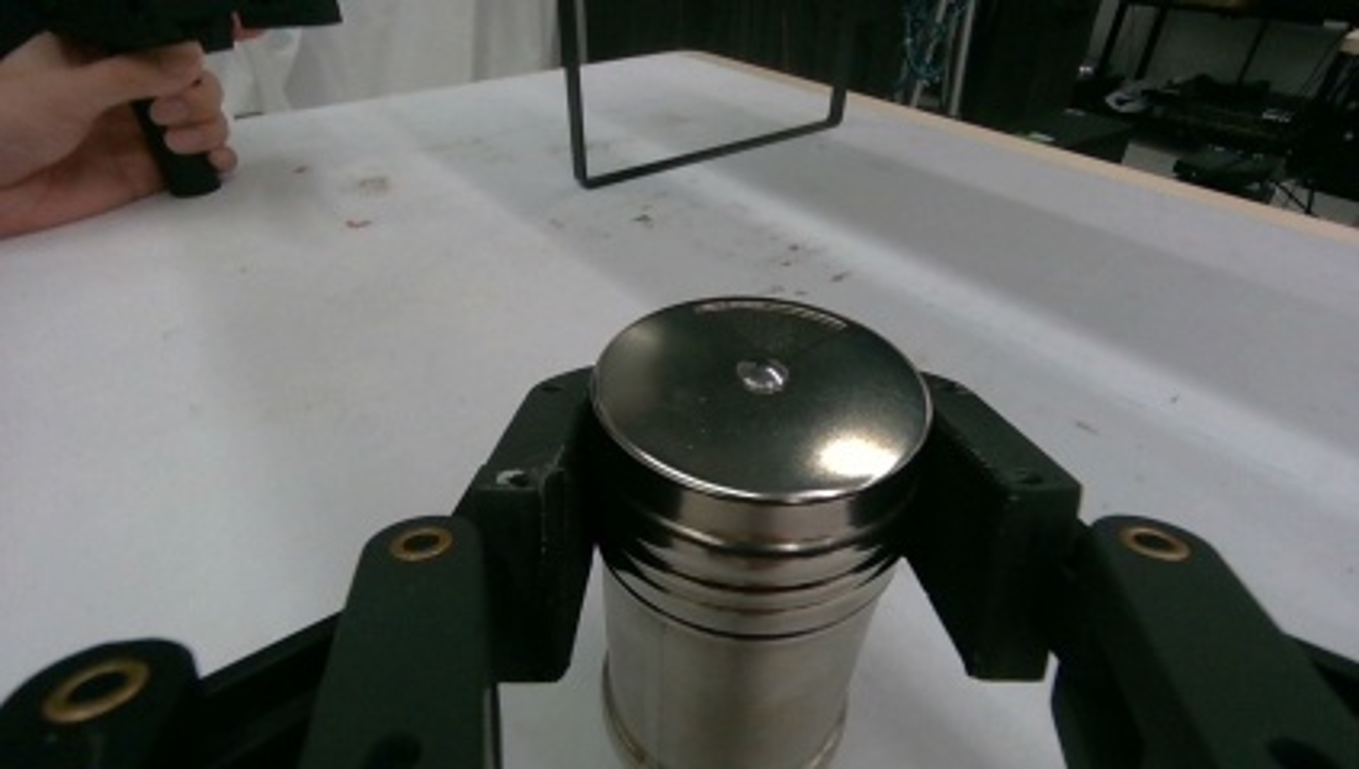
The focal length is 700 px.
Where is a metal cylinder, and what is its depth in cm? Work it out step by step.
Position in the image: (761, 405)
Opposite edges: (600, 533), (895, 533)
Apparent size = 895 − 600 = 295 px
True size ≈ 3.2 cm
Depth = focal length × true size / apparent size = 700 × 3.2 / 295 = 7.6 cm
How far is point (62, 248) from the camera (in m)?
0.312
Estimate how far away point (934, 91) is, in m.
2.226
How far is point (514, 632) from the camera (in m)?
0.072
